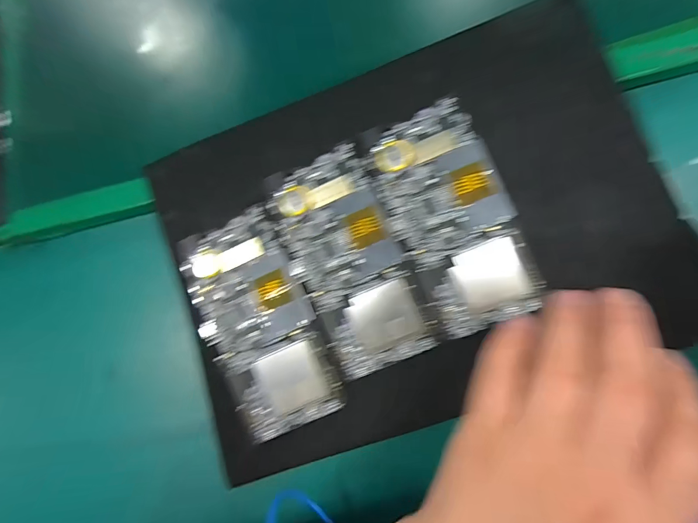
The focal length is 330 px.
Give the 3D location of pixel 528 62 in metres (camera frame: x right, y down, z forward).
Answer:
(0.121, -0.135, 0.225)

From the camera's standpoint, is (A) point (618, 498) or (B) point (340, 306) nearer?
(A) point (618, 498)

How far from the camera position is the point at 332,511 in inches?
8.46

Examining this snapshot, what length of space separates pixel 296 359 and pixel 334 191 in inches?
4.76

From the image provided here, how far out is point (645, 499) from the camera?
0.383ft

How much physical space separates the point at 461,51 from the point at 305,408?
274 millimetres

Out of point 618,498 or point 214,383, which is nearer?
point 618,498

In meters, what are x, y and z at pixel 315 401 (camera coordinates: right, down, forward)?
(-0.023, 0.096, 0.227)

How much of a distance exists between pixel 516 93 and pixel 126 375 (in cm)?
115.5

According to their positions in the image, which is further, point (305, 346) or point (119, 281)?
point (119, 281)

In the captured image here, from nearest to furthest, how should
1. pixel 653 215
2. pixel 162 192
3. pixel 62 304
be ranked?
pixel 653 215, pixel 162 192, pixel 62 304

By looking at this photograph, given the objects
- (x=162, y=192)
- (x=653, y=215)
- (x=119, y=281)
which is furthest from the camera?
(x=119, y=281)

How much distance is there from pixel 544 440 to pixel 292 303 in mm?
161

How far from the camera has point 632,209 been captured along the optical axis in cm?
21.2

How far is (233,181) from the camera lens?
0.258m

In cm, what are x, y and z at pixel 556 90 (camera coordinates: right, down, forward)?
(13.7, -11.3, 22.0)

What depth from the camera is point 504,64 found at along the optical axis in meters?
0.231

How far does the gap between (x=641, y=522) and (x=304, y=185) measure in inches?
9.15

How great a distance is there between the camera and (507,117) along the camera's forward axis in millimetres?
237

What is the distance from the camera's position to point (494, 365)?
0.493 ft

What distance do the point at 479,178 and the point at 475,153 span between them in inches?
0.68

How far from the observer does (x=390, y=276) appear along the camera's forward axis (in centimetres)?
22.9

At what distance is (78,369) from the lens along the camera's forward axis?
83.3 centimetres
